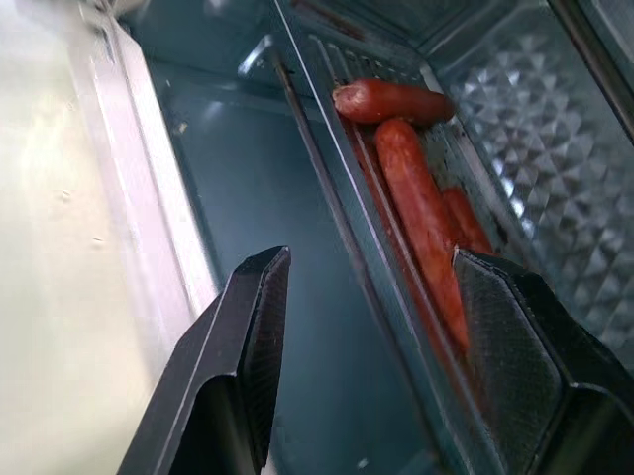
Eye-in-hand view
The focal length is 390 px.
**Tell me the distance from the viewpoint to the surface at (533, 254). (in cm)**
approx. 29.3 centimeters

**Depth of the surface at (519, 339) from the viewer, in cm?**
approx. 6.8 centimeters

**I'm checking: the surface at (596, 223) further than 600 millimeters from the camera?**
no

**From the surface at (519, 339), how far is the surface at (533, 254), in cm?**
approx. 26.0 centimeters

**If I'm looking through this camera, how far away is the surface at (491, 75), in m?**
approx. 0.315 meters

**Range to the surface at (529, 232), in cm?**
approx. 29.6 centimeters

